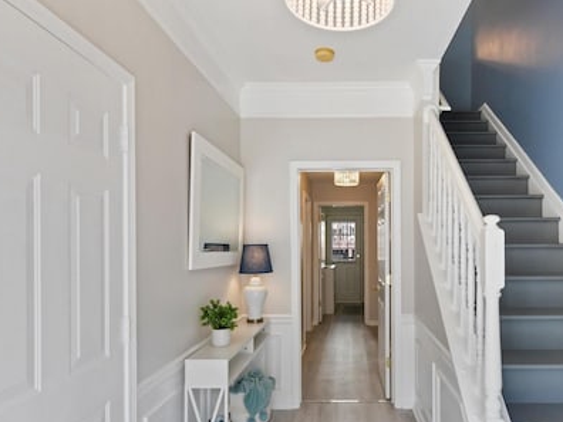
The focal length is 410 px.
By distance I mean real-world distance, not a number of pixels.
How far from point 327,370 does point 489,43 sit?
151 inches

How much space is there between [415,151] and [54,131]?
2496mm

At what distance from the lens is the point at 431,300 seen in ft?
8.24

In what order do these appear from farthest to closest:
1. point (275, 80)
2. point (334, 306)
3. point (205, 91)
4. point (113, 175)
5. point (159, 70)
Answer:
1. point (334, 306)
2. point (275, 80)
3. point (205, 91)
4. point (159, 70)
5. point (113, 175)

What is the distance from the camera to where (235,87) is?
3.32 m

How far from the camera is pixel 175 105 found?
7.55ft

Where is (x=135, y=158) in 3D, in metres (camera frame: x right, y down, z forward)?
(-0.59, -0.21, 1.86)

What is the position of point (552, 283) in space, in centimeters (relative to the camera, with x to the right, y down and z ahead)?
(160, 42, 216)

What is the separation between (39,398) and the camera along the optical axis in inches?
50.1

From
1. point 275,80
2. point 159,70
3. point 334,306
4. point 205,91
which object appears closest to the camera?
point 159,70

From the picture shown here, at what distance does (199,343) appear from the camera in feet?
7.92

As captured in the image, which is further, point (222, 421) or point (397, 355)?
point (397, 355)

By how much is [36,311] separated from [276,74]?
2.39 m

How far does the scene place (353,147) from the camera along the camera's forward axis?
3345 millimetres

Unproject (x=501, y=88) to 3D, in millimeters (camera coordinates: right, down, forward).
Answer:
(2109, -1169, 3732)

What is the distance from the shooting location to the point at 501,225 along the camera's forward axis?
8.80 feet

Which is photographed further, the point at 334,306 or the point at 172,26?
the point at 334,306

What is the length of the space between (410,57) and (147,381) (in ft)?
8.04

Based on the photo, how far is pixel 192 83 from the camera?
254 cm

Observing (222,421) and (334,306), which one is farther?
(334,306)

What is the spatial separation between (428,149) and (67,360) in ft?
7.53

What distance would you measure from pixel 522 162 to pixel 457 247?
164 centimetres

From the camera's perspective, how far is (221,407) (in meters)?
2.28
